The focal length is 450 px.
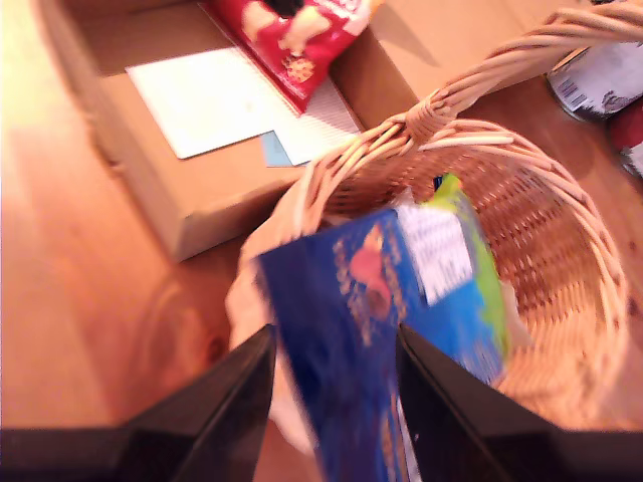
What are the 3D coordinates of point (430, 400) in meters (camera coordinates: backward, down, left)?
(-0.099, 0.034, -0.022)

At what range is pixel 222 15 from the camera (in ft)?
1.193

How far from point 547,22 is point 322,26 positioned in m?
0.194

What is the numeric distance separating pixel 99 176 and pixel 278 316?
0.714 feet

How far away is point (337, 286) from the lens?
0.500 ft

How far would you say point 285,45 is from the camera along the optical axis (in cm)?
34.7

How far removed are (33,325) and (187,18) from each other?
257 mm

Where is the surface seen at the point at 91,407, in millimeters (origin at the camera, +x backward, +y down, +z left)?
(-251, 90, 130)

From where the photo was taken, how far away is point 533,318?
1.015 feet

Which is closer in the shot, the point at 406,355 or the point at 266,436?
the point at 406,355

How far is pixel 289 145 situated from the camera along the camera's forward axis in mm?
360

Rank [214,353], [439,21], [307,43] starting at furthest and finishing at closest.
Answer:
1. [439,21]
2. [307,43]
3. [214,353]

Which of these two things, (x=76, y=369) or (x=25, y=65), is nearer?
(x=76, y=369)

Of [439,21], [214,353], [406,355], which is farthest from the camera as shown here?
[439,21]

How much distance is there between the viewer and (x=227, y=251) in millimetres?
312

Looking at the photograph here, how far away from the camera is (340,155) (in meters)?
0.229

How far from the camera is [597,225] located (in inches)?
11.04

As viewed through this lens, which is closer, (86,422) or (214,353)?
(86,422)

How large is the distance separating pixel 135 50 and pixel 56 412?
0.825 feet

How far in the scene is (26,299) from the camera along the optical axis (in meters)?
0.257

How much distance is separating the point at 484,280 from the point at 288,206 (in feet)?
0.314

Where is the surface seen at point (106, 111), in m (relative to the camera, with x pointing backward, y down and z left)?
(-0.261, -0.075, 0.126)

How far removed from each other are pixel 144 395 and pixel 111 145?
15.4 cm
